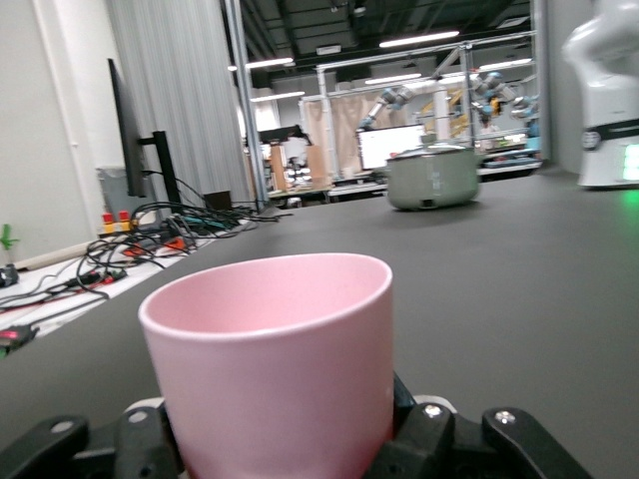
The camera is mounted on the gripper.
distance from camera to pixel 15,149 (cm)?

224.4cm.

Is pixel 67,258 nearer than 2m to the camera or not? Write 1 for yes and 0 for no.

1

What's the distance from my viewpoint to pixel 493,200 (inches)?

39.2in.

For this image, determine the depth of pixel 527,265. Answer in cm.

42.4cm.

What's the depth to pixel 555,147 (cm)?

143.5cm.

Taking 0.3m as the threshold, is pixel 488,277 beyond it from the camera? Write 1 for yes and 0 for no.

1

